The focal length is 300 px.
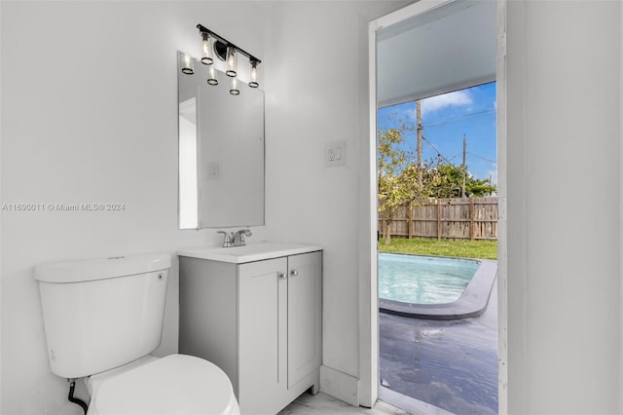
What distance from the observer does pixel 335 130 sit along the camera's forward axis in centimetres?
160

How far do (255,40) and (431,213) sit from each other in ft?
15.1

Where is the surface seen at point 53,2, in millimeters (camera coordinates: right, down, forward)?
(-950, -753, 1101)

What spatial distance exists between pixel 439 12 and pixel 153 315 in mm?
1926

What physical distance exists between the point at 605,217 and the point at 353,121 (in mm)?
1038

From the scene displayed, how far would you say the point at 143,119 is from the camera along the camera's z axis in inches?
52.9

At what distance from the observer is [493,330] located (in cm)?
246

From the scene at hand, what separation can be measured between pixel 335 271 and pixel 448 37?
6.76 feet

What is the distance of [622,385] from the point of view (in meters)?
0.91

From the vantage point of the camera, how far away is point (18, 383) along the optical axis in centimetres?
102

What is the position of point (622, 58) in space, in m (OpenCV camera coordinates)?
(0.94, -0.45, 0.91)

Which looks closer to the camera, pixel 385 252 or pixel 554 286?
pixel 554 286

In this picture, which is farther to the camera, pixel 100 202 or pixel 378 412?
pixel 378 412

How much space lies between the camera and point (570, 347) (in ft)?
3.32

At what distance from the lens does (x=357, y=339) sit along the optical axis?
4.96ft

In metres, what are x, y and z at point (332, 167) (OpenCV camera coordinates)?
(0.11, -0.22, 1.61)

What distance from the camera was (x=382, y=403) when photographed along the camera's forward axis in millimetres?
1493

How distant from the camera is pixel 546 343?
105 centimetres

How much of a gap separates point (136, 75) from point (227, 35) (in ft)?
2.02

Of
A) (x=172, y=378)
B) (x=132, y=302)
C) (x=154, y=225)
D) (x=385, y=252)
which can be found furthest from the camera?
(x=385, y=252)

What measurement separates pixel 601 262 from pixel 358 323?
0.97 meters

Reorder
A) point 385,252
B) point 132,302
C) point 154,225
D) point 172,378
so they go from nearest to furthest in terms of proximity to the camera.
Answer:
1. point 172,378
2. point 132,302
3. point 154,225
4. point 385,252
